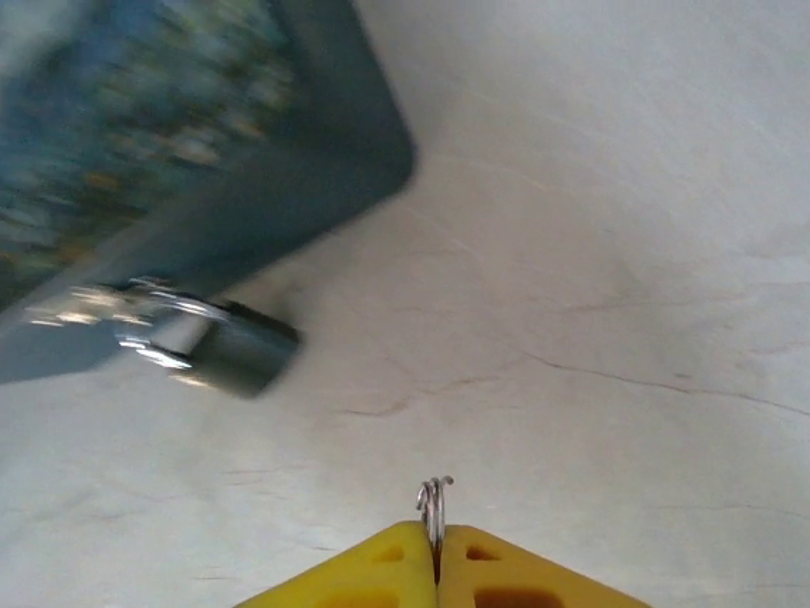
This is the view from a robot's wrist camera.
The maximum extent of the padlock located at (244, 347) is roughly 5.0 centimeters.
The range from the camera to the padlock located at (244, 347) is 17.5 centimeters.
